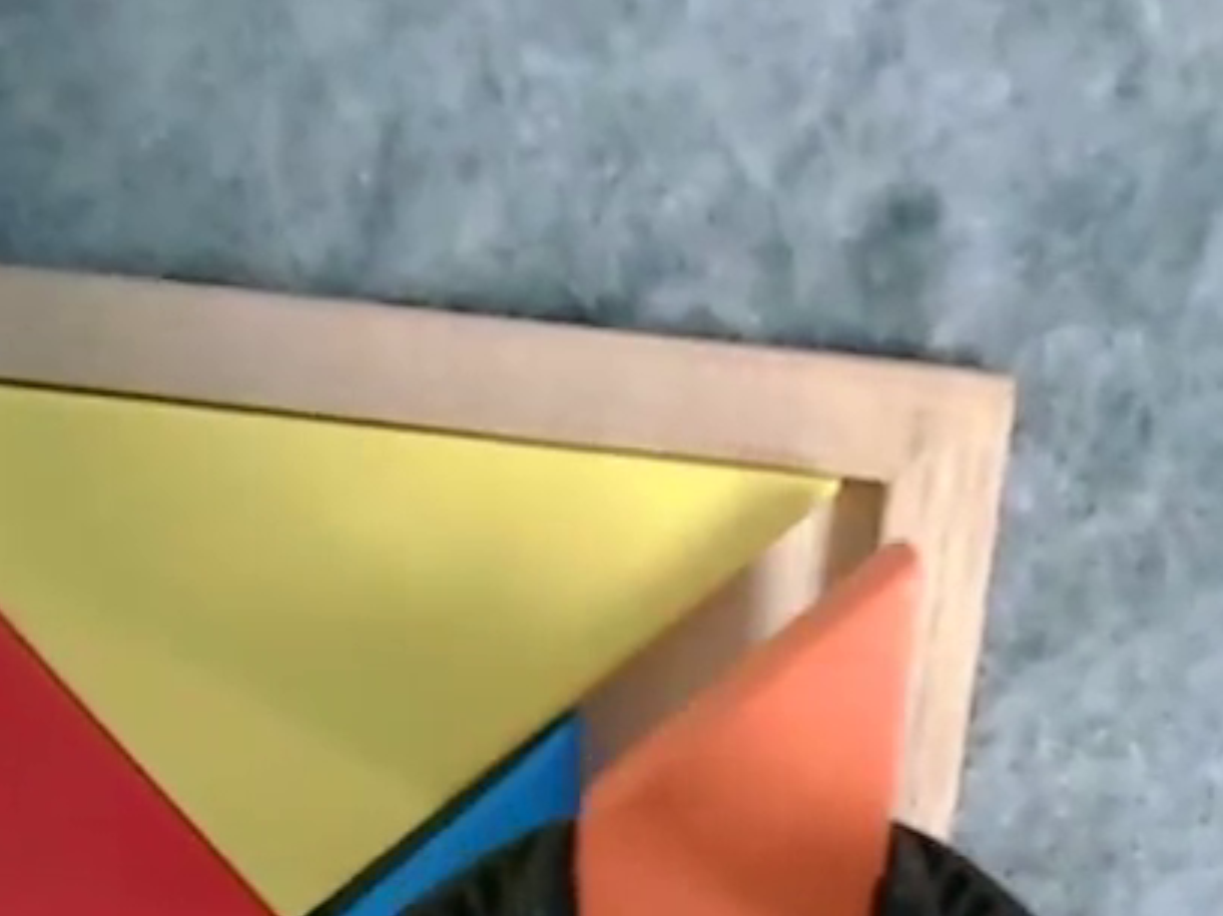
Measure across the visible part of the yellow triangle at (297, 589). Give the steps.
True span ≈ 4.7 cm
Edges: (262, 899), (317, 422)
Span in the image = √((317 - 262)² + (899 - 422)²) = 480 px
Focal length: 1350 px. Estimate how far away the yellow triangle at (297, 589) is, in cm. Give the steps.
Depth = focal length · true span / span in the image = 1350 · 4.7 / 480 = 13.2 cm
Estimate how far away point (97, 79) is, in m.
0.12
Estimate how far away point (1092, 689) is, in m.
0.13
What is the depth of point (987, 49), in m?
0.12
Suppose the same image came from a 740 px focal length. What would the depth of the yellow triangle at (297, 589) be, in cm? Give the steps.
Depth = focal length · true span / span in the image = 740 · 4.7 / 480 = 7.2 cm
